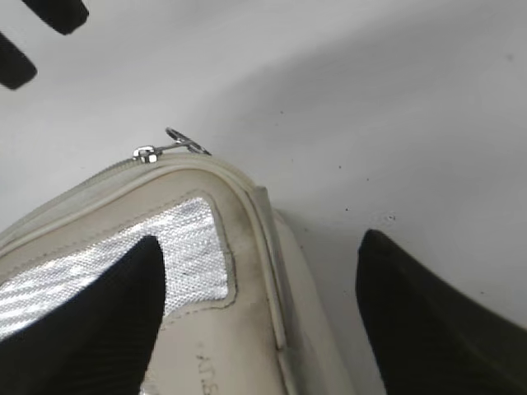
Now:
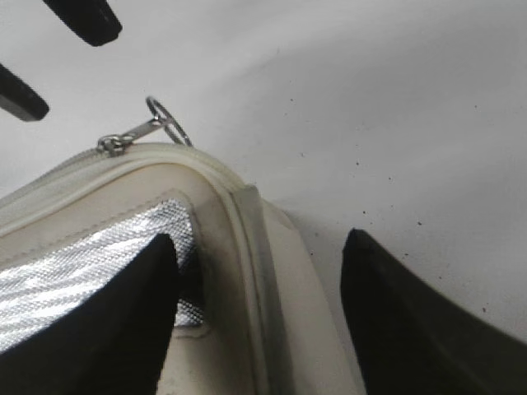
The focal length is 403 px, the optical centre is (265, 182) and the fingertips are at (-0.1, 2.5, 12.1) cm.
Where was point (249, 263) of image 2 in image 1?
[265, 246]
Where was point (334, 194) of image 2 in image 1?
[320, 194]
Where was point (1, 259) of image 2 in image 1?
[47, 252]
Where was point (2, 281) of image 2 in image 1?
[49, 270]
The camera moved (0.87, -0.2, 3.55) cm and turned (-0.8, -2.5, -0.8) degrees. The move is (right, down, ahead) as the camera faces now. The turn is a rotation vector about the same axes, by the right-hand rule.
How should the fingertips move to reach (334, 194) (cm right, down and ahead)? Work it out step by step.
Same point in image 1: (320, 194)
Lens distortion: small
Without the rotation = (320, 194) rotated by (0.8, 2.5, 0.8) degrees = (338, 189)
Parallax in y = 189 - 194 = -5 px, too small to triangulate
Estimated depth ~ 23.9 cm
Right of the camera = (x - centre x) * depth / focal length = (334 - 265) * 23.9 / 403 = 4.1 cm
Down from the camera = (y - centre y) * depth / focal length = (194 - 182) * 23.9 / 403 = 0.7 cm
Offset = (right, down, depth) - fingertips = (4.1, 0.7, 23.9) - (-0.1, 2.5, 12.1) = (4.2, -1.8, 11.8) cm
Would the fingertips close on that exact spot? no
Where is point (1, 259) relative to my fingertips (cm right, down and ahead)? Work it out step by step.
Same point in image 1: (47, 252)
Lens distortion: small
Without the rotation = (47, 252) rotated by (0.8, 2.5, 0.8) degrees = (69, 242)
Parallax in x = 69 - 1 = 68 px
Pixels from centre = 69 - 265 = -196 px
Depth = (focal length * move right - pixels from centre * move ahead) / parallax = (403 * 0.87 - (-196) * 3.55) / 68 = (350.61 - (-695.8)) / 68 = 1046.41 / 68 = 15.4 cm
Right of the camera = (x - centre x) * depth / focal length = (1 - 265) * 15.4 / 403 = -10.1 cm
Down from the camera = (y - centre y) * depth / focal length = (259 - 182) * 15.4 / 403 = 2.9 cm
Offset = (right, down, depth) - fingertips = (-10.1, 2.9, 15.4) - (-0.1, 2.5, 12.1) = (-10.0, 0.4, 3.3) cm
Would the fingertips close on that exact spot? no
